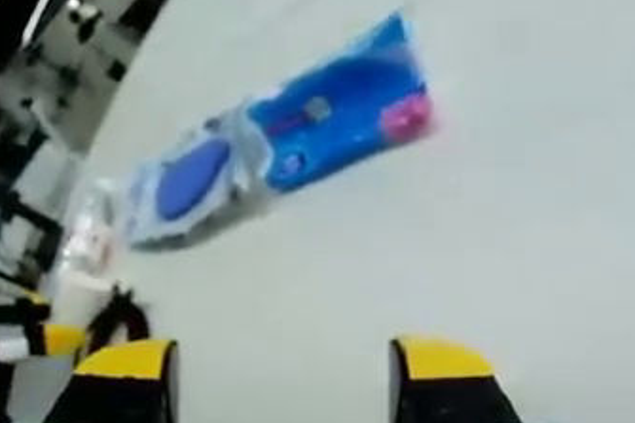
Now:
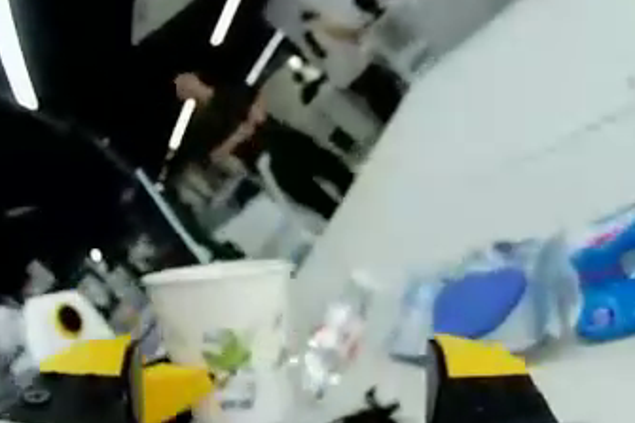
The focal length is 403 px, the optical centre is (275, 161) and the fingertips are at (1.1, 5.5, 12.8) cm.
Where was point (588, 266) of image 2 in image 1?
[271, 118]
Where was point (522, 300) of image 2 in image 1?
[224, 166]
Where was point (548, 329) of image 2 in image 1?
[236, 182]
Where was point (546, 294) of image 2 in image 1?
[238, 154]
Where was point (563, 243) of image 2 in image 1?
[248, 102]
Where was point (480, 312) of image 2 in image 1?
[191, 186]
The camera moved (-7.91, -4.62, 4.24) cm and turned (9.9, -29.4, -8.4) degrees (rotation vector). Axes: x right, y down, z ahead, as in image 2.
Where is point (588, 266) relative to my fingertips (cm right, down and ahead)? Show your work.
In image 1: (271, 118)
Lens distortion: too large to triangulate
Estimated depth ~ 21.0 cm
Right of the camera ~ 21.8 cm
Down from the camera ~ 7.3 cm
Offset = (right, down, depth) - fingertips = (21.8, 7.3, 21.0) - (1.1, 5.5, 12.8) = (20.7, 1.8, 8.2) cm
Between the fingers? no
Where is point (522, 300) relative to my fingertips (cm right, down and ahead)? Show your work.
In image 1: (224, 166)
Lens distortion: too large to triangulate
Estimated depth ~ 26.9 cm
Right of the camera ~ 20.2 cm
Down from the camera ~ 11.4 cm
Offset = (right, down, depth) - fingertips = (20.2, 11.4, 26.9) - (1.1, 5.5, 12.8) = (19.1, 5.9, 14.1) cm
Between the fingers? no
